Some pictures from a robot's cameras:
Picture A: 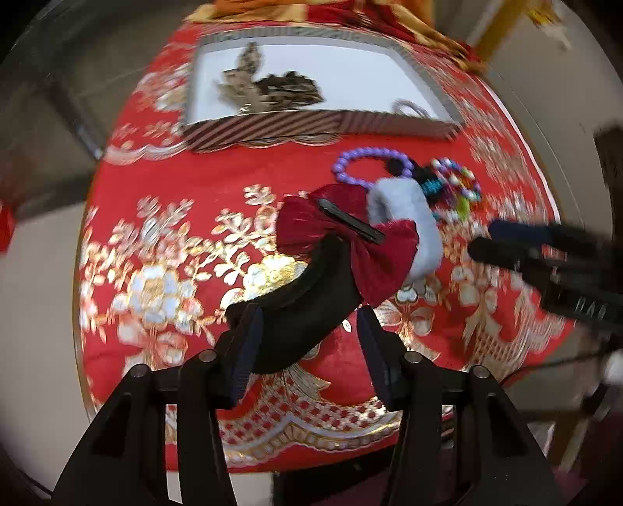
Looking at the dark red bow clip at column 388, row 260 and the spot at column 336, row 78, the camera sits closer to the dark red bow clip at column 388, row 260.
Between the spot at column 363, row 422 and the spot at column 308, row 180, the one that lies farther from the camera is the spot at column 308, row 180.
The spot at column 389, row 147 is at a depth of two hundred thirty-four millimetres.
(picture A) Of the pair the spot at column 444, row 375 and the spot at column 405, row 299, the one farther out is the spot at column 405, row 299.
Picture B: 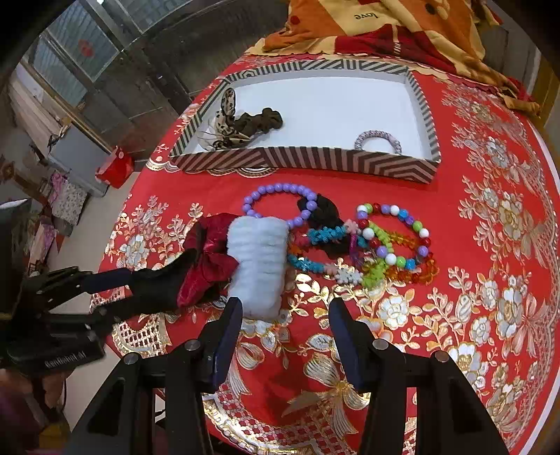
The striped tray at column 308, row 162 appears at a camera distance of two hundred eight millimetres.
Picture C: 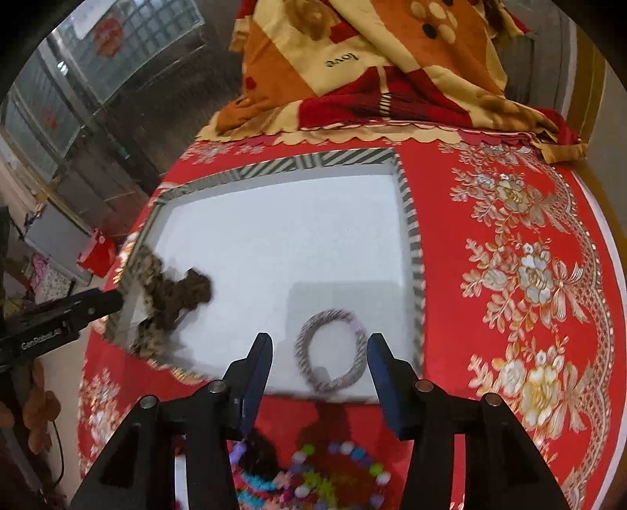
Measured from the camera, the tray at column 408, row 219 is one hundred eighty-two millimetres away.
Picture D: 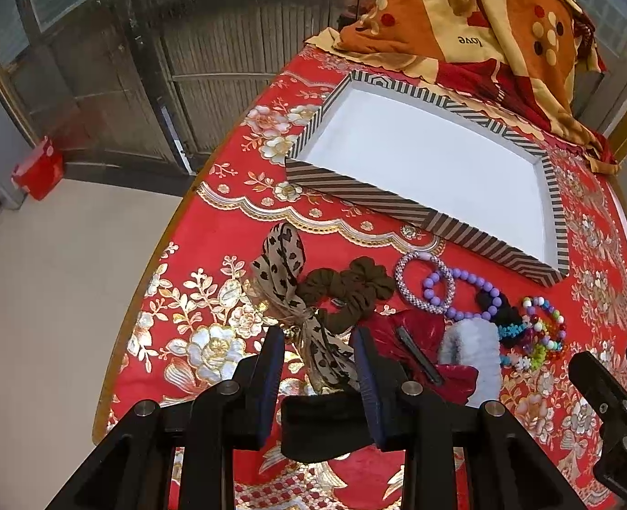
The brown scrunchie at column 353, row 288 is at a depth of two hundred twenty-one millimetres.
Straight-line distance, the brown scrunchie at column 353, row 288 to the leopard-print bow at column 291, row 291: fifty millimetres.
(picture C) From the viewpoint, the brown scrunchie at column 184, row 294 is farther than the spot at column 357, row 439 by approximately sixty-nine millimetres.
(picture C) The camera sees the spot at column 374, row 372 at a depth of one hundred four millimetres.
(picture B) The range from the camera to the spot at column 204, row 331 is eighty-seven millimetres.
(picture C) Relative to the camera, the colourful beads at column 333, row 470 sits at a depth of one hundred thirty-three millimetres.
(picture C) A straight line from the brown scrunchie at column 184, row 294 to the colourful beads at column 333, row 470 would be two hundred three millimetres long.
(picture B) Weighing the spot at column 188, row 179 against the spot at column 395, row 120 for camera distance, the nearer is the spot at column 395, row 120.
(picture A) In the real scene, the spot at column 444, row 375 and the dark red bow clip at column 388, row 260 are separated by eighty-eight millimetres, point to point.
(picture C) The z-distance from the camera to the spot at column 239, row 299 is two hundred fifteen millimetres.
